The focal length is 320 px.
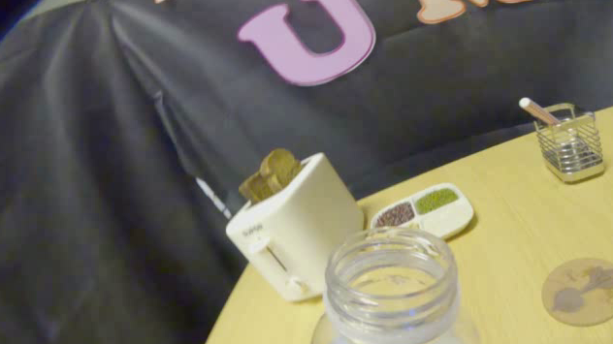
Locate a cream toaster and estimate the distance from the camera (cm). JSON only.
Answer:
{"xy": [291, 226], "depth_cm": 37.1}

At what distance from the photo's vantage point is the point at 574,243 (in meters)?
0.230

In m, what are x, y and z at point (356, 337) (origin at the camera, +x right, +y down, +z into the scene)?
(0.012, 0.052, 0.075)

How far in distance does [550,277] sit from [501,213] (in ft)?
0.480

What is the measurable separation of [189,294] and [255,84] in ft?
1.838

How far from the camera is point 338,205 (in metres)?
0.462

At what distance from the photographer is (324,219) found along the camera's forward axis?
41.0cm

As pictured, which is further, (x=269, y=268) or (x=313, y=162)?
(x=313, y=162)

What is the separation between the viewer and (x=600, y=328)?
13.3cm

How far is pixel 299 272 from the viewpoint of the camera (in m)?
0.387

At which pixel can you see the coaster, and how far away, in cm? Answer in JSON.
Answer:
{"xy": [585, 292], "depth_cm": 17.0}

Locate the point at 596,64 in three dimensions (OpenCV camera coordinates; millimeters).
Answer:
(653, -384, 509)

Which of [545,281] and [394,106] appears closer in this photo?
[545,281]

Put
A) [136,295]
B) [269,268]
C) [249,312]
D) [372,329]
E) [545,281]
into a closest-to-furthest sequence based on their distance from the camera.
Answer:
[372,329], [545,281], [269,268], [249,312], [136,295]

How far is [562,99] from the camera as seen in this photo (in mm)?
575

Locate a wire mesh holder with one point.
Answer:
(568, 144)

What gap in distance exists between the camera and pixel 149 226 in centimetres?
64.8

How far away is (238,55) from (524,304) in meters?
0.795

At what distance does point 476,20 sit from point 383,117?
34.9cm

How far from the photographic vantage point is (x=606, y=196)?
0.845 feet
